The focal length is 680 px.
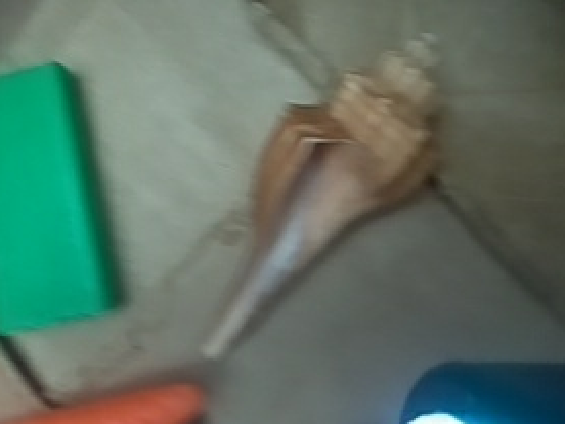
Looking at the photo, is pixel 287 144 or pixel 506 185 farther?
pixel 506 185

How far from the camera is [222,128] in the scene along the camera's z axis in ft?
0.562

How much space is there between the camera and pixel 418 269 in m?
0.174

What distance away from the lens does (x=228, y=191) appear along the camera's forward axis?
171 millimetres

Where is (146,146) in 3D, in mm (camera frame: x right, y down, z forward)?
(-34, -17, 170)

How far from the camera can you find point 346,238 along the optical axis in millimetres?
172

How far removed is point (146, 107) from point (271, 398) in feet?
0.259

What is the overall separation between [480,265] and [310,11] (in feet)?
0.243

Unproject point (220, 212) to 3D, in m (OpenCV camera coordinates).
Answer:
(-0.015, 0.000, 0.171)

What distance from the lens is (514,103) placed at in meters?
0.177

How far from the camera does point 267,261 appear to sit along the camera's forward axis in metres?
0.158

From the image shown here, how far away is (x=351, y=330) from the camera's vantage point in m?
0.172

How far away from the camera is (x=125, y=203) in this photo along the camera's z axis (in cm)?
16.9

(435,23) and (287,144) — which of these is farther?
(435,23)

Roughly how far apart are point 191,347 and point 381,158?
0.066 meters

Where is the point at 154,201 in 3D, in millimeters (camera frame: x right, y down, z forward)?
(-31, -2, 170)

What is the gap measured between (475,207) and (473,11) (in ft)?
0.159

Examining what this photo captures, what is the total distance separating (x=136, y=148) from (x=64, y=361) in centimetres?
5.8

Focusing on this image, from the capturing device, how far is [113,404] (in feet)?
0.486

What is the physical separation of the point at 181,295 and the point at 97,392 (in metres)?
0.033
